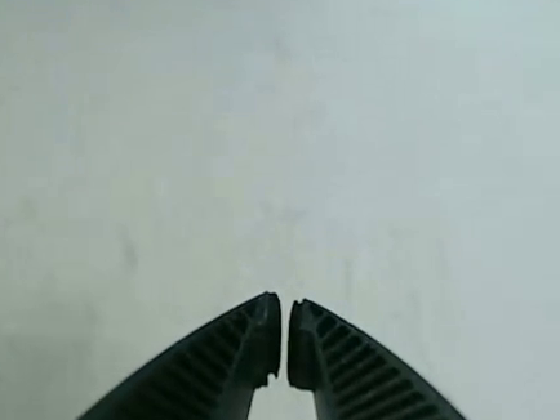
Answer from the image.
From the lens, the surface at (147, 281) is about 26 centimetres away.
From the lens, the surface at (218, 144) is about 31 centimetres away.
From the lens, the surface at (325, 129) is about 33 centimetres away.
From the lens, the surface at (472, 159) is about 33 centimetres away.
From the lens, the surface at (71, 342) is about 24 centimetres away.
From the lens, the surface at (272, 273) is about 27 centimetres away.
